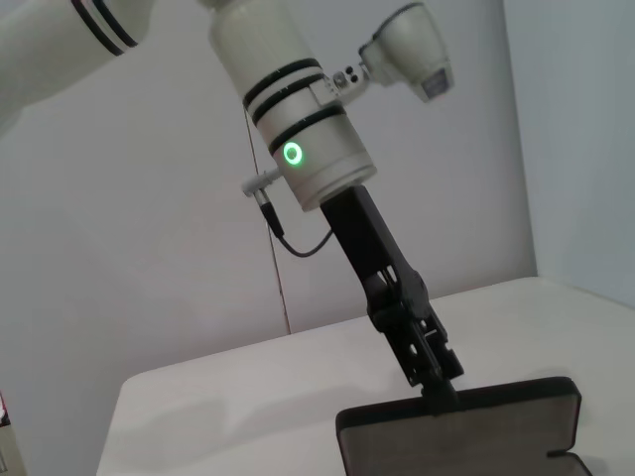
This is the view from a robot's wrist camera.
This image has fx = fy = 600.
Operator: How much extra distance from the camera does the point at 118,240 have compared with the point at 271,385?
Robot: approx. 0.125 meters
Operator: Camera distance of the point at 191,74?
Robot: approx. 0.767 meters
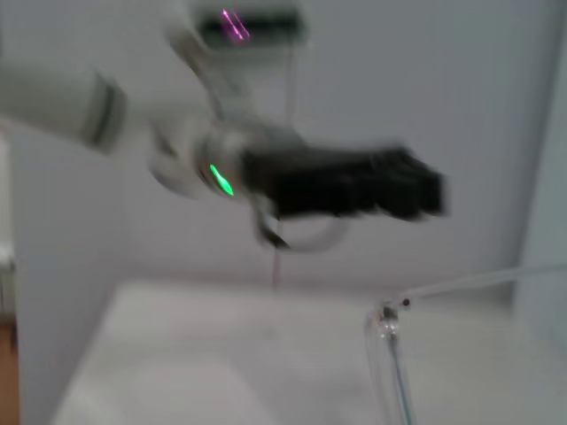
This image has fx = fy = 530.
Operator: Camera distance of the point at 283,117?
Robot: approx. 0.770 meters
